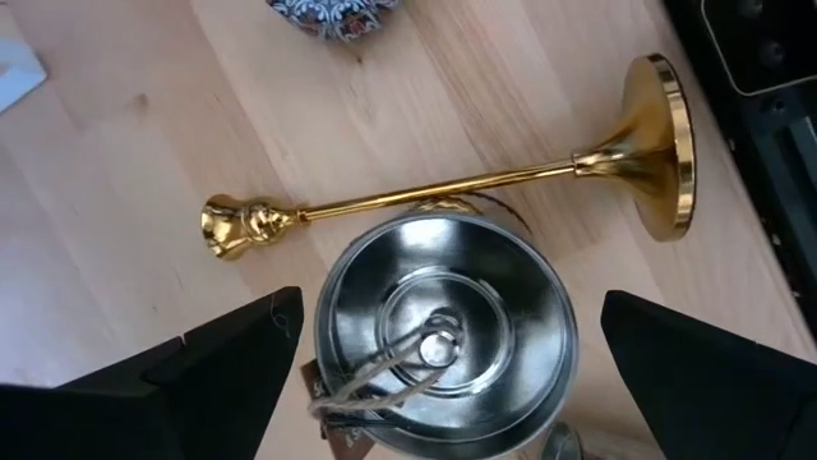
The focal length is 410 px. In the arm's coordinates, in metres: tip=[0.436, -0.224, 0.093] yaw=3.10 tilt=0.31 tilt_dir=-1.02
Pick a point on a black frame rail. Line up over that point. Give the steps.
Black frame rail: pixel (755, 51)
Spot straight below the gripper: (454, 295)
Error right in the image ~ 0.103 m
Error up in the image ~ 0.079 m
Image right, in the arm's axes = (cos(yaw), sin(yaw)) = (cos(3.10), sin(3.10)) = (-0.999, 0.042)
Image up, in the arm's axes = (-sin(yaw), cos(yaw)) = (-0.042, -0.999)
Move = error right * image right + error up * image up = 0.103 * (-0.999, 0.042) + 0.079 * (-0.042, -0.999) = (-0.106, -0.075) m
Target = tip + move = (0.436, -0.224) + (-0.106, -0.075) = (0.330, -0.299) m
Length of the move = sqrt((-0.106)**2 + (-0.075)**2) = 0.130 m
Lined up before moving (within 0.02 m)? 0.130 >= 0.02, so no
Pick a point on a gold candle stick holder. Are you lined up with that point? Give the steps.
Gold candle stick holder: pixel (434, 192)
Spot straight below the gripper: (454, 295)
Error right in the image ~ -0.015 m
Error up in the image ~ 0.030 m
Image right, in the arm's axes = (cos(yaw), sin(yaw)) = (cos(3.10), sin(3.10)) = (-0.999, 0.042)
Image up, in the arm's axes = (-sin(yaw), cos(yaw)) = (-0.042, -0.999)
Move = error right * image right + error up * image up = -0.015 * (-0.999, 0.042) + 0.030 * (-0.042, -0.999) = (0.014, -0.031) m
Target = tip + move = (0.436, -0.224) + (0.014, -0.031) = (0.450, -0.255) m
Length of the move = sqrt(0.014**2 + (-0.031)**2) = 0.034 m
Lined up (within 0.02 m)? 0.034 >= 0.02, so no
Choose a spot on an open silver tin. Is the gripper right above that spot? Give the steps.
Open silver tin: pixel (439, 339)
Spot straight below the gripper: (454, 295)
Error right in the image ~ -0.003 m
Error up in the image ~ -0.013 m
Image right, in the arm's axes = (cos(yaw), sin(yaw)) = (cos(3.10), sin(3.10)) = (-0.999, 0.042)
Image up, in the arm's axes = (-sin(yaw), cos(yaw)) = (-0.042, -0.999)
Move = error right * image right + error up * image up = -0.003 * (-0.999, 0.042) + (-0.013) * (-0.042, -0.999) = (0.004, 0.013) m
Target = tip + move = (0.436, -0.224) + (0.004, 0.013) = (0.440, -0.211) m
Length of the move = sqrt(0.004**2 + 0.013**2) = 0.014 m
Lined up (within 0.02 m)? 0.014 < 0.02, so yes
